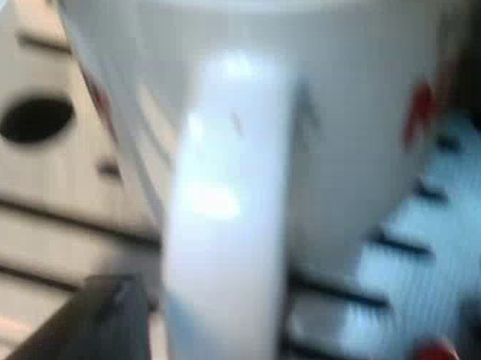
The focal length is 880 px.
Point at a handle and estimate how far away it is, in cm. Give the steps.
Position in the image: (226, 219)
Edges: (165, 229), (285, 235)
Apparent size = sqrt((285 - 165)^2 + (235 - 229)^2) = 120 px
Actual size ≈ 1.6 cm
Distance = focal length * actual size / apparent size = 880 * 1.6 / 120 = 11.7 cm
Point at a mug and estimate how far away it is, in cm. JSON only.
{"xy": [270, 106], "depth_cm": 12.8}
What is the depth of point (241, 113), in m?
0.128
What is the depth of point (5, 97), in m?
0.227
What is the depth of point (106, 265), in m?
0.201
